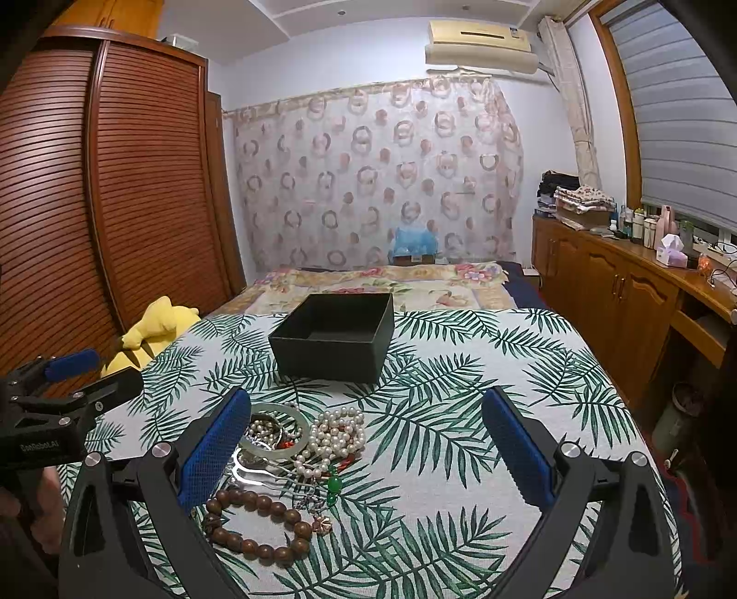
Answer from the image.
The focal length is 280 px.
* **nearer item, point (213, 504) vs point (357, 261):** point (213, 504)
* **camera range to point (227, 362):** 0.383 m
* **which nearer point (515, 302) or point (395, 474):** point (395, 474)
